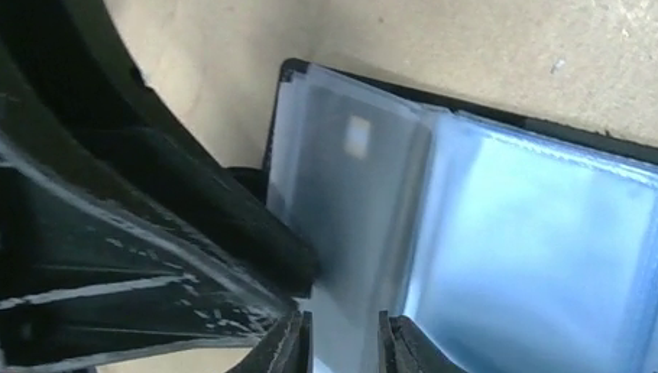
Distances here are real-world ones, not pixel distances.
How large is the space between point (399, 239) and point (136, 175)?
78 mm

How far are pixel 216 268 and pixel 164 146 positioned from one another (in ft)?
0.136

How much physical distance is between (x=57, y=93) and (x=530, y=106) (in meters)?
0.130

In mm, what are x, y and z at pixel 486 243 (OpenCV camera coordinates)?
(37, 13, 147)

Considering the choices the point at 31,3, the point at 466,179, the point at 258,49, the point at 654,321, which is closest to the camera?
the point at 654,321

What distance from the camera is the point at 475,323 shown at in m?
0.150

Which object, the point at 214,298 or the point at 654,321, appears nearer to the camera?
the point at 654,321

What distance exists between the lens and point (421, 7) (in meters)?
0.170

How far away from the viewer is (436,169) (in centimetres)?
15.9

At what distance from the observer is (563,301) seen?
0.432ft

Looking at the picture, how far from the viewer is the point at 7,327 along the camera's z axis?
6.63 inches

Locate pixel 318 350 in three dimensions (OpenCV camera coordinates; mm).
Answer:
(-3, 53, 201)

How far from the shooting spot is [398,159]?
17.0cm

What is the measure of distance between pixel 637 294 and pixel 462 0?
0.084 m

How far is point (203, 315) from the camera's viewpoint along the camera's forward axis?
6.82 inches

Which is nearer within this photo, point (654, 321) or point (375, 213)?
point (654, 321)

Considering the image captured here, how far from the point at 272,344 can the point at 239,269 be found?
54mm

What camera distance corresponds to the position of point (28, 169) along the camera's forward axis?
0.471 ft

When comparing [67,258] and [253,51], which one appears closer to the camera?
[67,258]

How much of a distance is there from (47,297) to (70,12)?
0.076 metres

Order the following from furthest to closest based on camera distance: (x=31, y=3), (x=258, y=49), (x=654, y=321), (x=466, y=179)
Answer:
1. (x=258, y=49)
2. (x=31, y=3)
3. (x=466, y=179)
4. (x=654, y=321)

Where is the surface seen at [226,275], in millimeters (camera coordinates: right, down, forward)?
(-27, 23, 165)

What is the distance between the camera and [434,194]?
16.0cm
